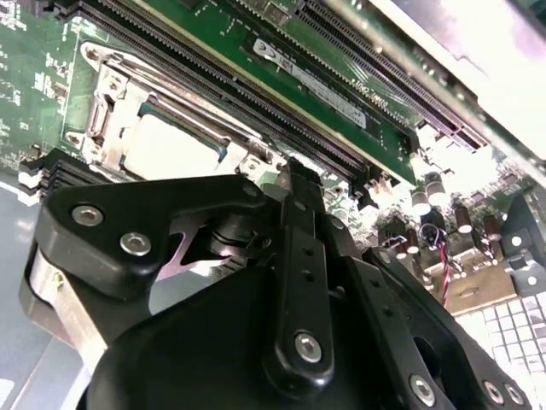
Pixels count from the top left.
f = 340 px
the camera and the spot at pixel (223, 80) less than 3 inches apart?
No
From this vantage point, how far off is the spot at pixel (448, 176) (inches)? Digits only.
6
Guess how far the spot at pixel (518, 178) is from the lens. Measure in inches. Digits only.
6
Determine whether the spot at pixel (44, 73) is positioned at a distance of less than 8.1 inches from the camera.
Yes
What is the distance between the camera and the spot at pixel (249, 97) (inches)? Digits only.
6
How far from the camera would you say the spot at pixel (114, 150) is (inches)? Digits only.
7
